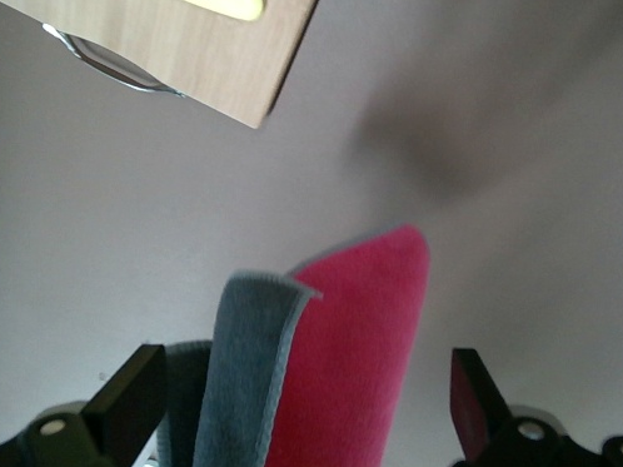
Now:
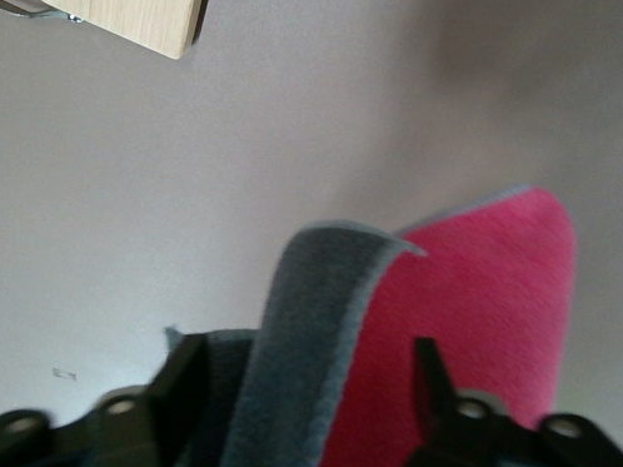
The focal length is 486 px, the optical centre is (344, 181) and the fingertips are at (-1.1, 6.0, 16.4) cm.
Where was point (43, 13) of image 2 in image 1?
[156, 87]
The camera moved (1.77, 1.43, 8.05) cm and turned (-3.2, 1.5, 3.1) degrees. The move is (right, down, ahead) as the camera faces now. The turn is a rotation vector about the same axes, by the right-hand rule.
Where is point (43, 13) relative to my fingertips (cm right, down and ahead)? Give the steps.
Same point in image 1: (156, 87)
Lens distortion: small
Corrected for the turn = (156, 87) rotated by (3.2, -1.5, -3.1) degrees = (133, 68)
Disparity in x = 133 − 43 = 90 px
Pixels from centre = 133 − 344 = -211 px
Depth = (focal length × move right − pixels from centre × move ahead) ÷ disparity = (486 × 1.77 − (-211) × 8.05) ÷ 90 = (860.22 − (-1698.55)) ÷ 90 = 2558.77 ÷ 90 = 28.4 cm
Right of the camera ≈ -17.9 cm
Down from the camera ≈ -9.9 cm
From the fingertips = (right, down, depth) − fingertips = (-17.9, -9.9, 28.4) − (-1.1, 6.0, 16.4) = (-16.8, -15.9, 12.0) cm
Is that point where the fingertips would close? no
